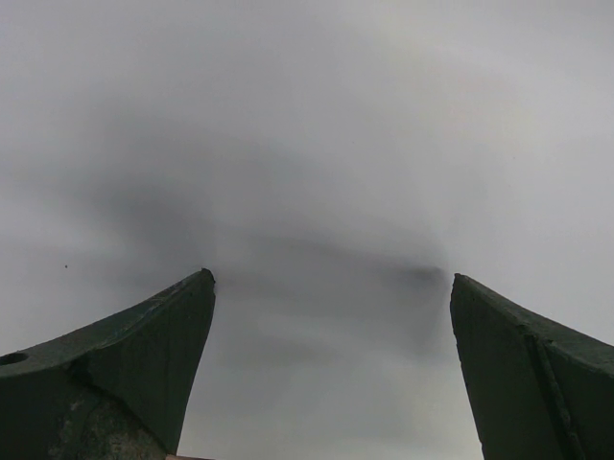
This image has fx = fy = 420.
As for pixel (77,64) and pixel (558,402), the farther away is pixel (77,64).
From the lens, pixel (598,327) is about 15 cm away.
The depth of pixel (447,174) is 15 cm.
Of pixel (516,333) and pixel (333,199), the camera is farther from pixel (333,199).
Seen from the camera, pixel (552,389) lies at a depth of 8 cm.
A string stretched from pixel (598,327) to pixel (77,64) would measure 21 cm.
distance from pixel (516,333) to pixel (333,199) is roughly 8 cm
